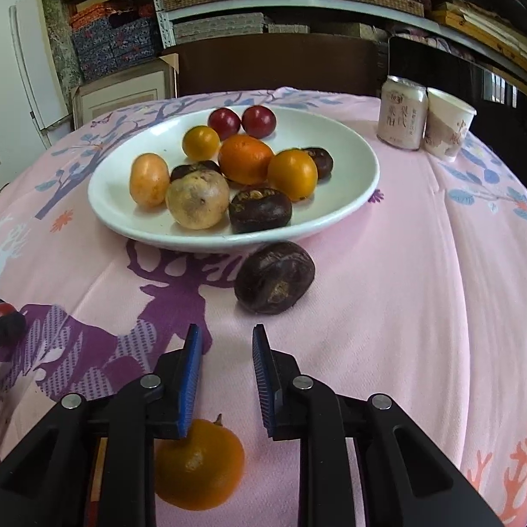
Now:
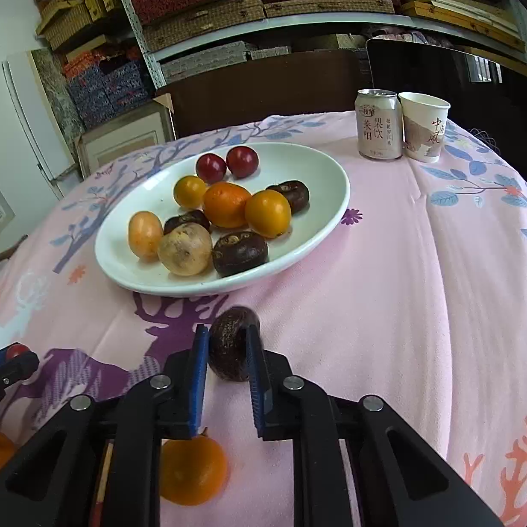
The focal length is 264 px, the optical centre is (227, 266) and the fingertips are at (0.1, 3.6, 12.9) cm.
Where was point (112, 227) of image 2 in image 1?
[110, 170]
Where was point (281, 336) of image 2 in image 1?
[304, 309]
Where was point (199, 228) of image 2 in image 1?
[218, 176]
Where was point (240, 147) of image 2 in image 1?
[259, 107]
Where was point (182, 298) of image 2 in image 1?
[187, 254]
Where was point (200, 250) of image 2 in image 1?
[218, 200]
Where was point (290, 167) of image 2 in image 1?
[311, 135]
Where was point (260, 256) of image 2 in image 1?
[286, 216]
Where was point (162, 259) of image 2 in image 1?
[170, 205]
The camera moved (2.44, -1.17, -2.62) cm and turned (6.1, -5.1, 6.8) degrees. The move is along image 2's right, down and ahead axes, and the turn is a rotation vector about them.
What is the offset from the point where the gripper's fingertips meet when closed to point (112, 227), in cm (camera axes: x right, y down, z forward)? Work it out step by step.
Same point in image 1: (110, 170)
Lens distortion: too large to triangulate
Depth ≈ 27.4 cm
Right of the camera ≈ -12.9 cm
Down from the camera ≈ -4.4 cm
Offset = (right, down, depth) − fingertips = (-12.9, -4.4, 27.4) − (0.1, 3.6, 12.9) = (-13.0, -8.0, 14.5) cm
Between the fingers? no
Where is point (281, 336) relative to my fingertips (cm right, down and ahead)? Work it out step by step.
Same point in image 1: (304, 309)
Lens distortion: small
Corrected for the turn = (304, 309) rotated by (-6.1, 5.1, -6.8) degrees = (339, 329)
Disparity in x = 339 − 281 = 58 px
Pixels from centre = 339 − 227 = 112 px
Depth = (focal length × move right − pixels from centre × move ahead) / disparity = (264 × 2.44 − 112 × (-2.62)) / 58 = (644.16 − (-293.44)) / 58 = 937.6 / 58 = 16.2 cm
Right of the camera ≈ 3.4 cm
Down from the camera ≈ 4.5 cm
Offset = (right, down, depth) − fingertips = (3.4, 4.5, 16.2) − (0.1, 3.6, 12.9) = (3.3, 0.9, 3.3) cm
Between the fingers? no
